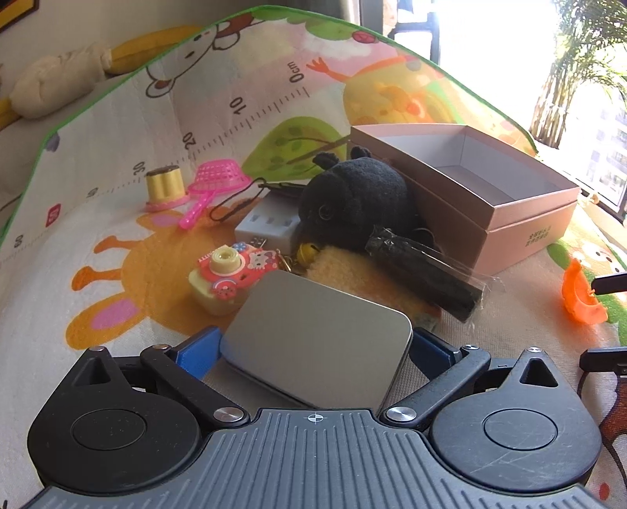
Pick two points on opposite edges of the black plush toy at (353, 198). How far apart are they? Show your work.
True size ≈ 8.1 cm
Endpoints: (299, 202), (409, 195)
Size in pixels = √((409 − 299)² + (202 − 195)²) = 110 px
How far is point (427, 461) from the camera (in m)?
0.044
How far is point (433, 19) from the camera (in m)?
1.858
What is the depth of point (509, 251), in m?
0.197
